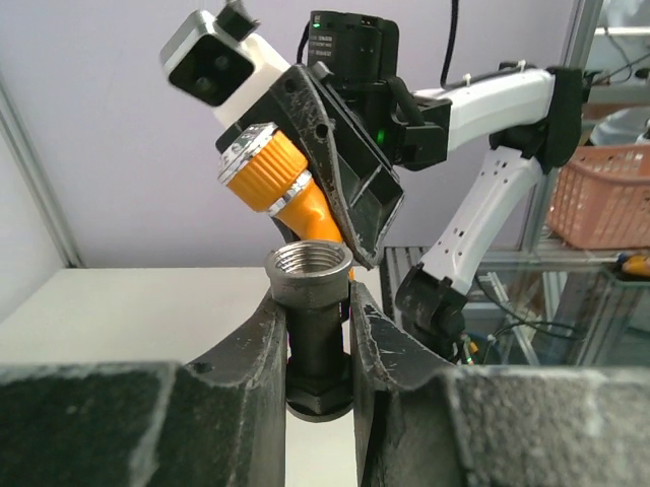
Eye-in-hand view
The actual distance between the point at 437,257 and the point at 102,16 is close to 680 mm.
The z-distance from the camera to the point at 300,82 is 217 mm.
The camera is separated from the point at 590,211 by 763 mm.
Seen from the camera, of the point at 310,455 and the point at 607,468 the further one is the point at 310,455.
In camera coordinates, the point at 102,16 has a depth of 664 mm.
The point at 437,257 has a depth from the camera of 531 mm.
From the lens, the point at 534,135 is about 477 mm away.
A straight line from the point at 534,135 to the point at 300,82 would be 375 mm long.
